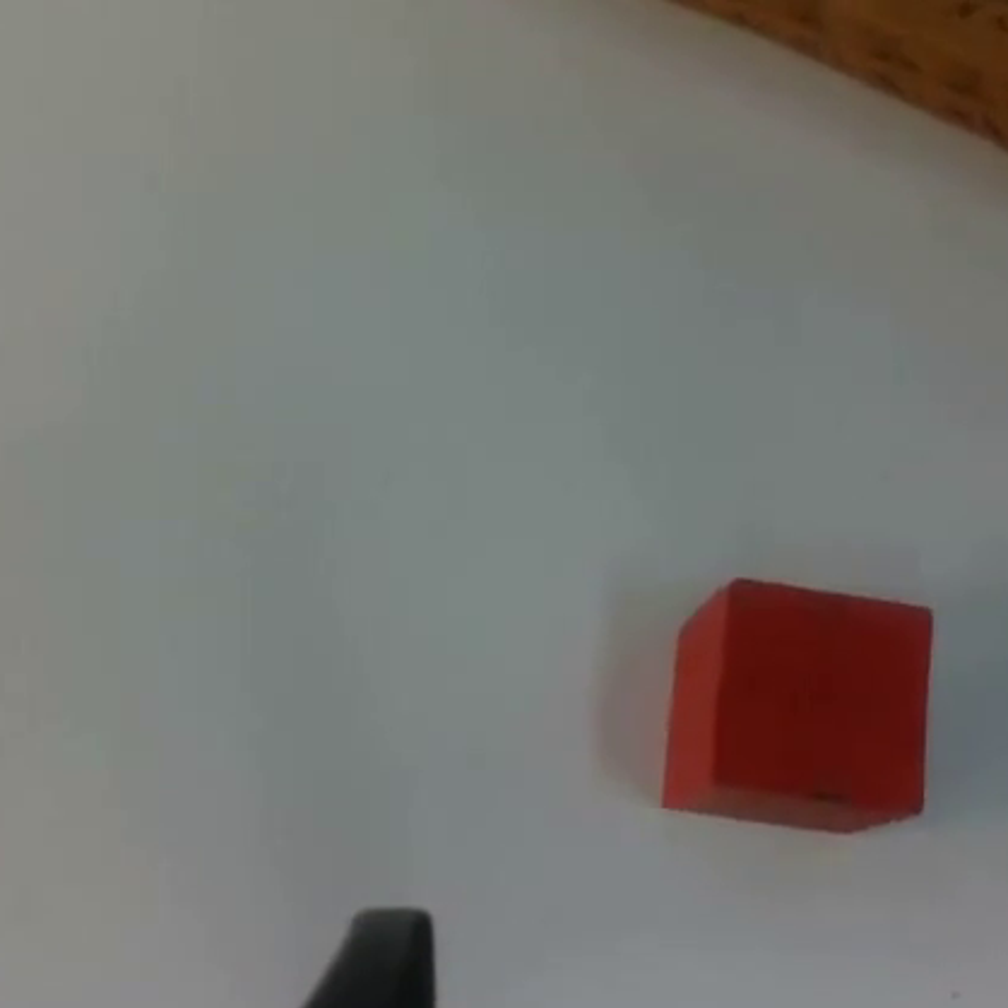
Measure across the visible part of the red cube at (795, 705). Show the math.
Actual size ≈ 6.0 cm
Edge pixels: (675, 693), (924, 719)
Size in pixels = √((924 - 675)² + (719 - 693)²) = 250 px
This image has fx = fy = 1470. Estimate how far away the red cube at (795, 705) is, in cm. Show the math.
Distance = focal length · actual size / size in pixels = 1470 · 6.0 / 250 = 35.3 cm
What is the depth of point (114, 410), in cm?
39.2
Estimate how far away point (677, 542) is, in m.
0.396
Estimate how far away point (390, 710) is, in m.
0.377
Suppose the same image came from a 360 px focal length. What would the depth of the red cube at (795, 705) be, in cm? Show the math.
Distance = focal length · actual size / size in pixels = 360 · 6.0 / 250 = 8.6 cm
